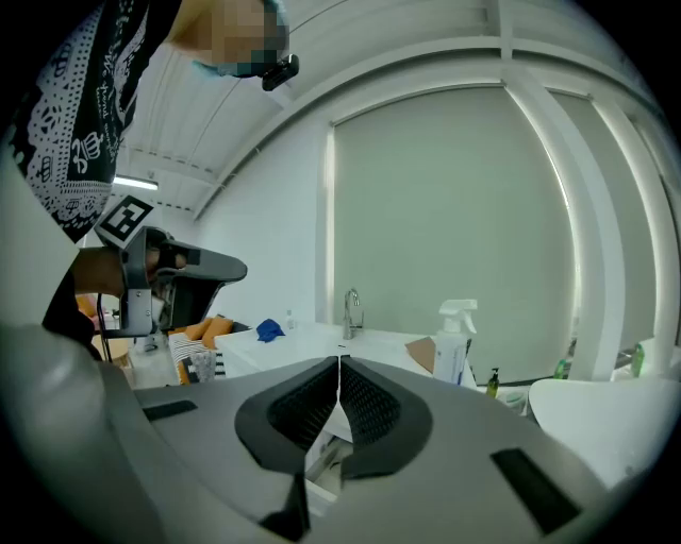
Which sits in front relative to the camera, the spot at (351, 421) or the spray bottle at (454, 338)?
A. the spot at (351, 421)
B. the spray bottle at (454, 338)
A. the spot at (351, 421)
